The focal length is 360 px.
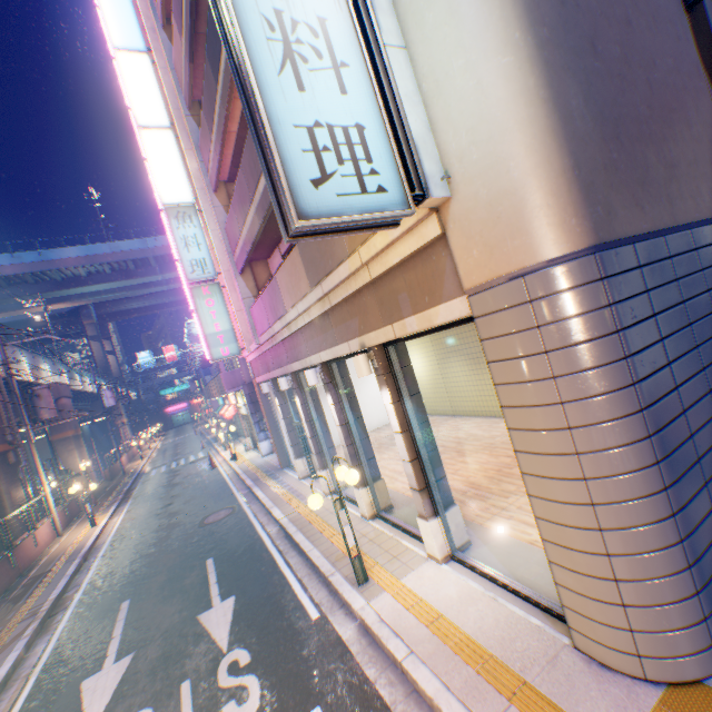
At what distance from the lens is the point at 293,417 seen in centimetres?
1450

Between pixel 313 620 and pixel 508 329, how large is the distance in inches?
245

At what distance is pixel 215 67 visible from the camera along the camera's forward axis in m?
9.28

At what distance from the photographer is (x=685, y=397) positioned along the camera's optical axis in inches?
157

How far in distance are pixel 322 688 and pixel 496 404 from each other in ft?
37.5

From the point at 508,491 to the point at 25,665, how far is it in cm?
1151

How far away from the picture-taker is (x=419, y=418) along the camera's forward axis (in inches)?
270

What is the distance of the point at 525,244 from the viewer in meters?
3.66

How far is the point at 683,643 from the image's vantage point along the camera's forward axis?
3.60 meters

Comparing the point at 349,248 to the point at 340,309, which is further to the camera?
the point at 340,309

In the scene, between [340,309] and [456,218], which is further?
[340,309]

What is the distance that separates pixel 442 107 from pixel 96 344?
2705 inches

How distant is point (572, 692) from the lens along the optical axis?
386 cm

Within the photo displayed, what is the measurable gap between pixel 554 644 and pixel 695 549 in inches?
81.1

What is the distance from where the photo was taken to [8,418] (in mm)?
19266

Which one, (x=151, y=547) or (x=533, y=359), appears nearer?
(x=533, y=359)

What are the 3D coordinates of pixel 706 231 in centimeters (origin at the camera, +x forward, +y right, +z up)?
(479, 473, 167)

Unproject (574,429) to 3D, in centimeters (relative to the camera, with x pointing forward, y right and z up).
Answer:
(369, 227, -77)

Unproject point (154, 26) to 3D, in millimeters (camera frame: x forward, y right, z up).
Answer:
(14883, -8441, 13790)

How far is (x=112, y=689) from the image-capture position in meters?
6.33

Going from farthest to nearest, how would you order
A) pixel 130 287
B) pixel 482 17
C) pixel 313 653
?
pixel 130 287 > pixel 313 653 > pixel 482 17

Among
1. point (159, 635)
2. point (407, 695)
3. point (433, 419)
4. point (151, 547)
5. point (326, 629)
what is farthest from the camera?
point (433, 419)

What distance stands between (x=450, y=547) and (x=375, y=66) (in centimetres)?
757
